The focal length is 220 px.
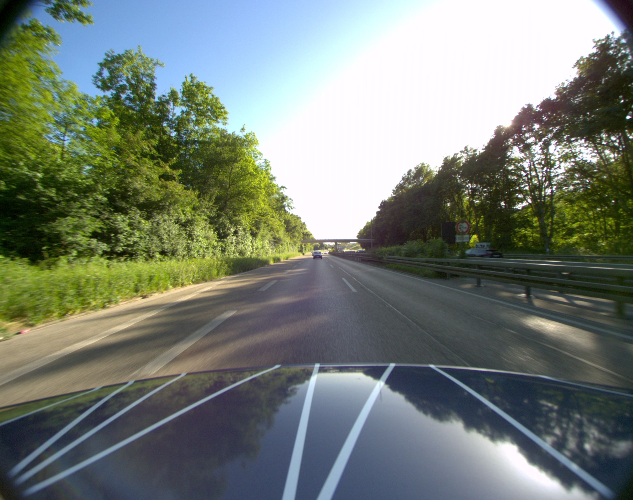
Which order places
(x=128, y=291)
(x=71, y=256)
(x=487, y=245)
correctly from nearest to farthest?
(x=128, y=291), (x=71, y=256), (x=487, y=245)

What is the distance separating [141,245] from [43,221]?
135 inches

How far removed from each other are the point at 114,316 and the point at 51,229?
568 centimetres

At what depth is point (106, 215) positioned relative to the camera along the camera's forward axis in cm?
1072

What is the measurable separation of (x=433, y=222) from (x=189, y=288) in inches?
1611

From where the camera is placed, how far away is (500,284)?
7.17m

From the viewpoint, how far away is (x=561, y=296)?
5.29m

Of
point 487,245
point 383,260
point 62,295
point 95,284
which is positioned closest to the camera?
point 62,295

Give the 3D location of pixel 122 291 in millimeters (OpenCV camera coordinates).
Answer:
(-6335, 1280, 7222)

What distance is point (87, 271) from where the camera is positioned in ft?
25.4

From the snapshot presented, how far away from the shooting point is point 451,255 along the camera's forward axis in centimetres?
1268

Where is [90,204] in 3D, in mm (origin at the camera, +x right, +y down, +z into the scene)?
(-10719, -2244, 10469)

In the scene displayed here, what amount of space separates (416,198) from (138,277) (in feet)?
150

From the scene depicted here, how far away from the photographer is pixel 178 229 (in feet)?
49.5

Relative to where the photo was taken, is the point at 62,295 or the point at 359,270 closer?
the point at 62,295

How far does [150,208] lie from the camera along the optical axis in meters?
12.9

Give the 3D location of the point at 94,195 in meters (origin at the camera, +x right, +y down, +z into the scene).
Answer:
(-10.23, -2.61, 10.18)

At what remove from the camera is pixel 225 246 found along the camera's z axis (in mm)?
21595

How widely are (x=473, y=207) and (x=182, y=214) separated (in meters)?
43.7

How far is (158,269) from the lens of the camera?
35.4ft

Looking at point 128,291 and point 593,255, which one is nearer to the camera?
point 128,291

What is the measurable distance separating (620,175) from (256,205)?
39.7m

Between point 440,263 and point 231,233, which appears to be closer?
point 440,263
